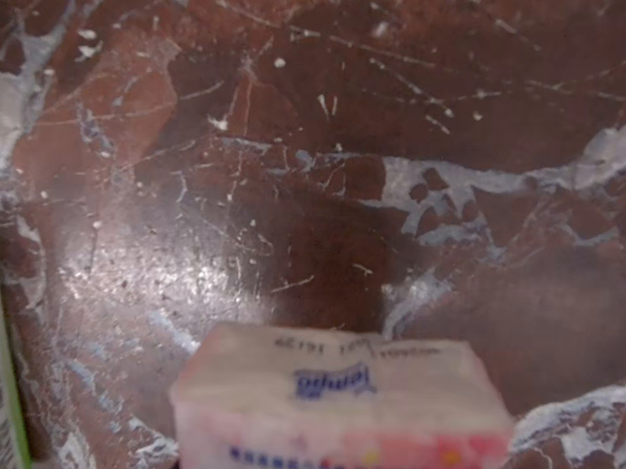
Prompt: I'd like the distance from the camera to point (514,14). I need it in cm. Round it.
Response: 10 cm.

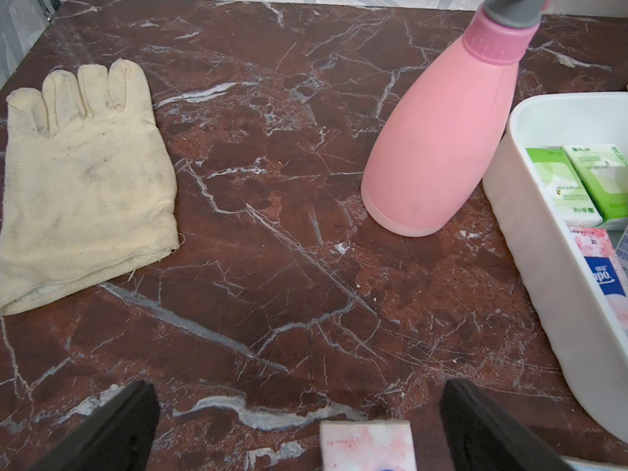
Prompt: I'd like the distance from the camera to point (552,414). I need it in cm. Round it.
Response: 21 cm.

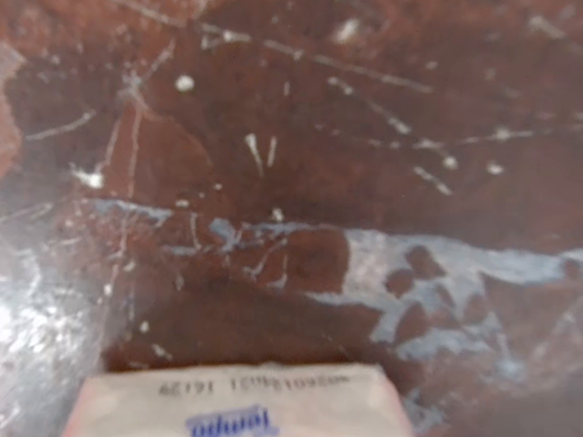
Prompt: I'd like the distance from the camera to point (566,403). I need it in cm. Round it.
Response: 11 cm.

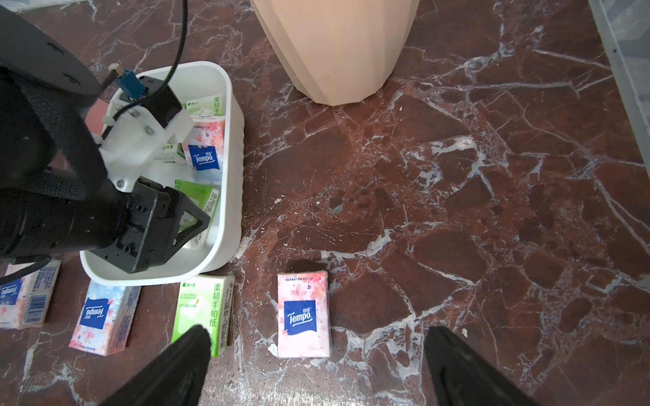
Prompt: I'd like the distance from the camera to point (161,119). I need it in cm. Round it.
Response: 19 cm.

